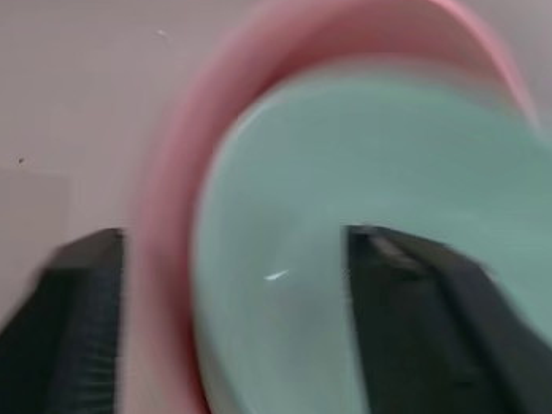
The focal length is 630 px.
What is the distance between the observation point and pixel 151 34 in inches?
8.58

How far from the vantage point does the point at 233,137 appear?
0.480 ft

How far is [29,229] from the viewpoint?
0.180 metres

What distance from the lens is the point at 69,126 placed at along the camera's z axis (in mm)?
195

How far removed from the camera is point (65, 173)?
0.190 m

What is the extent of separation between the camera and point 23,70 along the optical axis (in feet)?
0.641

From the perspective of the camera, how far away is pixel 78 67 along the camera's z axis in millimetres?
203

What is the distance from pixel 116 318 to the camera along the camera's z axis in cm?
8.8

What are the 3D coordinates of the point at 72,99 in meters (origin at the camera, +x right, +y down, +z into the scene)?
(-0.067, -0.036, 0.199)

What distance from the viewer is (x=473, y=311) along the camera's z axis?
0.240 ft

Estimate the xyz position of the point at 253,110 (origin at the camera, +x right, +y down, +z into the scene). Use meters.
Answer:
(-0.006, -0.023, 0.148)

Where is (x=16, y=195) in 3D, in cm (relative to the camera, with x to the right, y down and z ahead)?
(-7.9, -0.3, 18.2)
